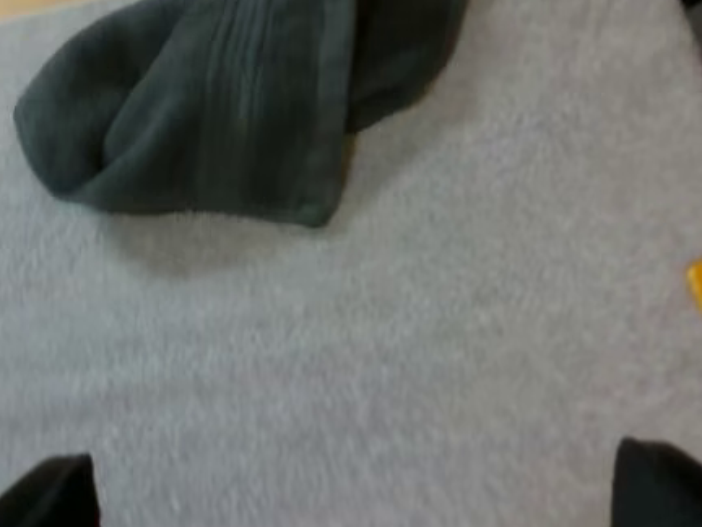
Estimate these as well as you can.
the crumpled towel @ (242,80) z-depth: 0.50 m
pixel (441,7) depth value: 0.55 m
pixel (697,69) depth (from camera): 0.52 m
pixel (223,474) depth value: 0.45 m
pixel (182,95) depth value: 0.50 m
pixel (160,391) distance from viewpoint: 0.48 m
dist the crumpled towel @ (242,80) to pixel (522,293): 0.18 m
